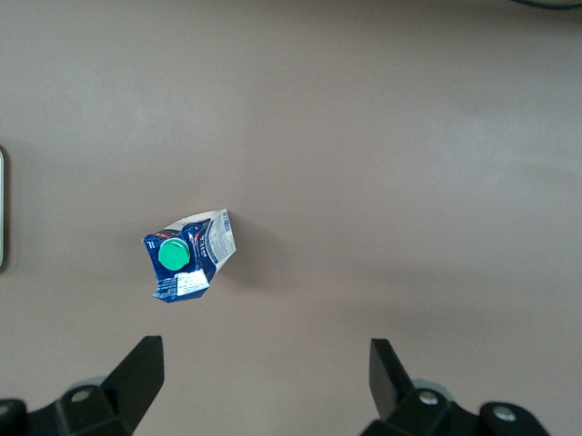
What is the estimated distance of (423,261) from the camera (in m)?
0.58

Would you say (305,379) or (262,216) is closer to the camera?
(262,216)

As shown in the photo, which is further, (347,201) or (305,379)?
(305,379)

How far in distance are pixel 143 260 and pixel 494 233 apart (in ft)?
1.90

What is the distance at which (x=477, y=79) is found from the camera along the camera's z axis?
0.55 metres

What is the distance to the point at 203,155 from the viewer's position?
0.55 metres

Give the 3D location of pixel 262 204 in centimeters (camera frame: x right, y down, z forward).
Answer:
(-5.0, -2.3, 56.4)

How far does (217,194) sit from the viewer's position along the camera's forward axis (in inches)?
22.06

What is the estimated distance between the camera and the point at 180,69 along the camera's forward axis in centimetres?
53.4

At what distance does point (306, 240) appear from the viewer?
574mm

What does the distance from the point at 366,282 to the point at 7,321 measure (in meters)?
0.60

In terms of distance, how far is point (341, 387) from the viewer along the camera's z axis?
0.61 m

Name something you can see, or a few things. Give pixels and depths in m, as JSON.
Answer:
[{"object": "milk", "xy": [188, 255], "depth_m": 0.377}]

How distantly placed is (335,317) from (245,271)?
0.558ft

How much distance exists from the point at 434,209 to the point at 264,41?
377 millimetres

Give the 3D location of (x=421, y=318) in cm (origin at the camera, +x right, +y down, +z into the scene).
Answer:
(21.8, 16.9, 59.6)

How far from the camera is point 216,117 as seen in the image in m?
0.55

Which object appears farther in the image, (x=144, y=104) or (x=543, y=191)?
(x=543, y=191)
